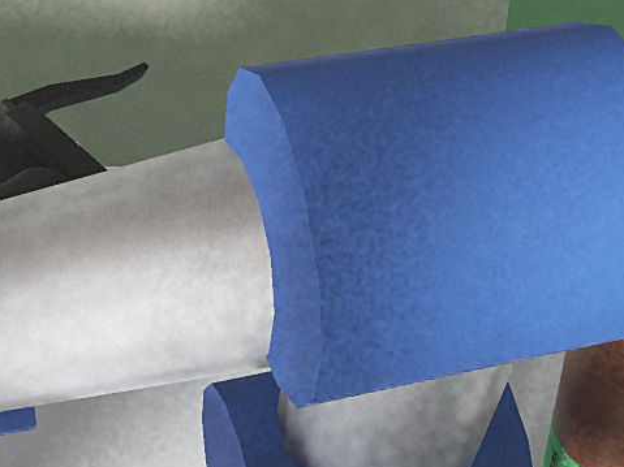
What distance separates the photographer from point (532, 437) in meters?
0.830

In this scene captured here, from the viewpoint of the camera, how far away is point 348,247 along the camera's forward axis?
0.368m

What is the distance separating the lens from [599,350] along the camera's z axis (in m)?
0.589

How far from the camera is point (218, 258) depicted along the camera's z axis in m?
0.429

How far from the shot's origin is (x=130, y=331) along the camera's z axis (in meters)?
0.456

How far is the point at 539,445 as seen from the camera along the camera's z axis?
82.5cm

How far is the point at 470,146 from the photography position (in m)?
0.380

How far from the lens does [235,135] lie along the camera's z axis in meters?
0.437

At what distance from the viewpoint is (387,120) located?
1.246 feet
